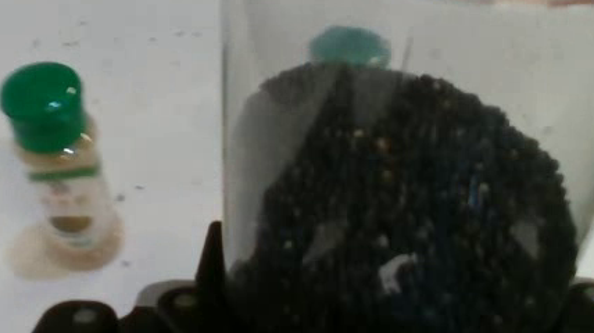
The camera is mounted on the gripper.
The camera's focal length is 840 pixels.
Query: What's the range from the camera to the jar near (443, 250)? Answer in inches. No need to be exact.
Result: Depth: 5 in.
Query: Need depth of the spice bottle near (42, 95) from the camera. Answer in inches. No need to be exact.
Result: I'd estimate 14 in.
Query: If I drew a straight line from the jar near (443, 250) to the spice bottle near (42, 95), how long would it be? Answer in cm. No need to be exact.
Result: Around 26 cm, point to point.
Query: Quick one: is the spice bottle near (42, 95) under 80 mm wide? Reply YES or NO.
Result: YES
